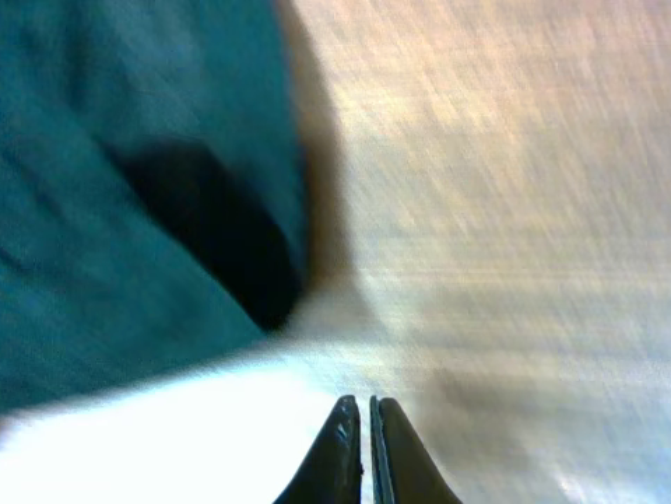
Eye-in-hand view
The point at (150, 431) — depth? I need it in cm. Format: JSON

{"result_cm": 13.4}

dist the point at (150, 431) to the point at (357, 380)? I need it in cm. Format: JSON

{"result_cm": 6.4}

the depth at the point at (97, 44)? I need it in cm. Format: JSON

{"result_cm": 15.0}

For this image, is the point at (81, 279) less than 6 centimeters away from the camera? Format: JSON

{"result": false}

Which has the larger distance to the camera, the point at (141, 154) or the point at (392, 434)? Format: JSON

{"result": "point at (141, 154)"}

